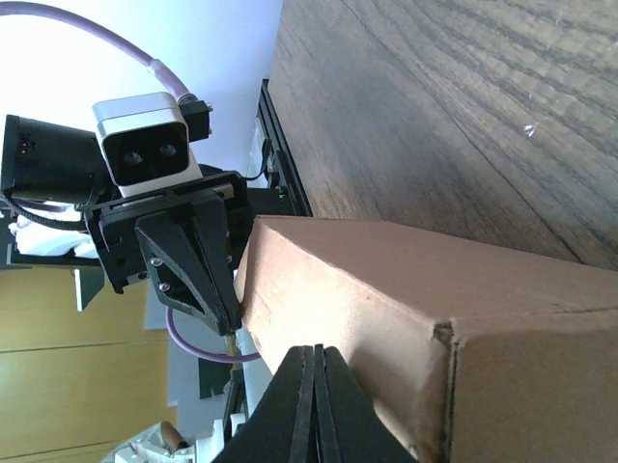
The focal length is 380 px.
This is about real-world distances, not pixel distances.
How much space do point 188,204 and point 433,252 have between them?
0.496ft

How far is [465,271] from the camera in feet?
0.358

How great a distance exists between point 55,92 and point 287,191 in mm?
434

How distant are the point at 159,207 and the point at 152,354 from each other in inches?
139.23

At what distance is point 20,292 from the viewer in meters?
3.306

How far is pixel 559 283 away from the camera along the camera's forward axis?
100mm

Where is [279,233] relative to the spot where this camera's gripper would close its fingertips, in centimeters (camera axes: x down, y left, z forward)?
(-3.3, 1.3, 6.2)

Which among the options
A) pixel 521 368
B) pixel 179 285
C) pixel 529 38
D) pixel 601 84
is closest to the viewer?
pixel 521 368

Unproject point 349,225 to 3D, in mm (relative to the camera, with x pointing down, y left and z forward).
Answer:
(-3, -22, 200)

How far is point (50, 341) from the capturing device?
10.382 ft

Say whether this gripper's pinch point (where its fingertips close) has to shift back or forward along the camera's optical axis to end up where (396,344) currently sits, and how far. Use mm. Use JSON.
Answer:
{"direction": "back", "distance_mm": 21}

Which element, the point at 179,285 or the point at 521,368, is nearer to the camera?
the point at 521,368

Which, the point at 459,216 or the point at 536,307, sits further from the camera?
the point at 459,216

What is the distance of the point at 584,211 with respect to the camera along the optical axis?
132mm

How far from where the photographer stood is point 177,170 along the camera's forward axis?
0.221 metres

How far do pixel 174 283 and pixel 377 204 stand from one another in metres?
0.148

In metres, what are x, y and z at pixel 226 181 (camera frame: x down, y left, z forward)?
(-0.034, 0.055, 0.259)

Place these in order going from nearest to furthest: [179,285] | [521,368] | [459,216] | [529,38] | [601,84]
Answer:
[521,368] → [601,84] → [529,38] → [459,216] → [179,285]

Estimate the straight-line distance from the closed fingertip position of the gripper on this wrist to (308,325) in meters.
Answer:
0.024

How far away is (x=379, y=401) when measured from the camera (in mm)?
78

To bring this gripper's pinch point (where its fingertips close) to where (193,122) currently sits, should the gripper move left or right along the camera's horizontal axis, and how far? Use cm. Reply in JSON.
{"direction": "left", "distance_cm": 6.5}

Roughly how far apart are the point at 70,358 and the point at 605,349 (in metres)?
3.827

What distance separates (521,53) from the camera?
0.514ft

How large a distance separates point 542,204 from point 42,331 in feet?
12.951

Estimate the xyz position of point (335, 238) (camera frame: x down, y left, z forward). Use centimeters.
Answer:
(0.3, -1.2, 15.4)

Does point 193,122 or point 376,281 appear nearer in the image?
point 376,281

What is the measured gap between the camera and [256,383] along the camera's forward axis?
665 mm
